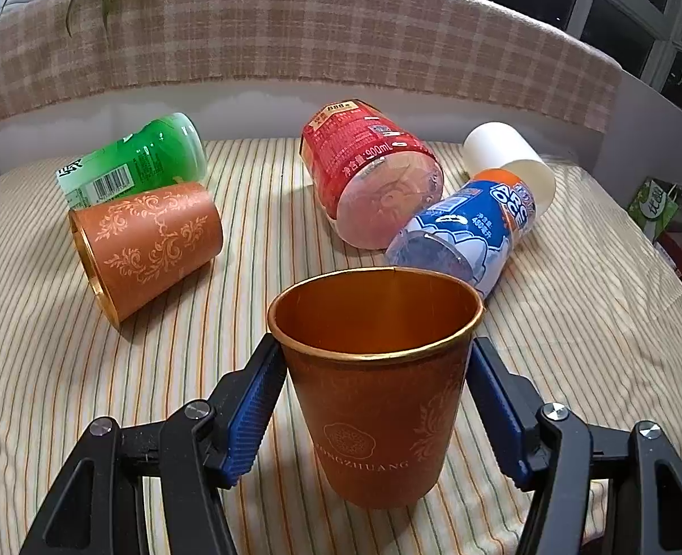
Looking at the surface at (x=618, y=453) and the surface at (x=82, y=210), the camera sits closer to the surface at (x=618, y=453).
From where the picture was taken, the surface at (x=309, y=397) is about 10.1 cm away.
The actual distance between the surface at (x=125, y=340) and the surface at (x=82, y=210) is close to 7.8 cm.
